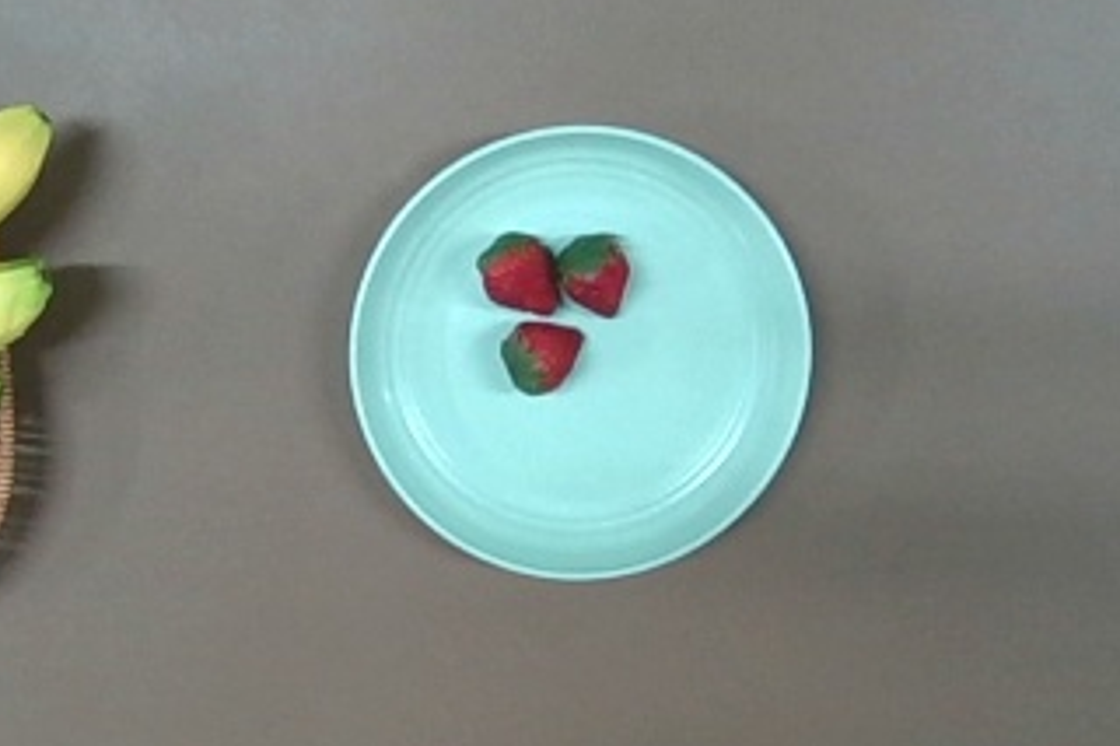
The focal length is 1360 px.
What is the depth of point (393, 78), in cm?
59.3
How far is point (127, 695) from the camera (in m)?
0.653
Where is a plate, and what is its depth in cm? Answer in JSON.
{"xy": [691, 432], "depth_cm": 61.1}
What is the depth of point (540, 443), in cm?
61.6
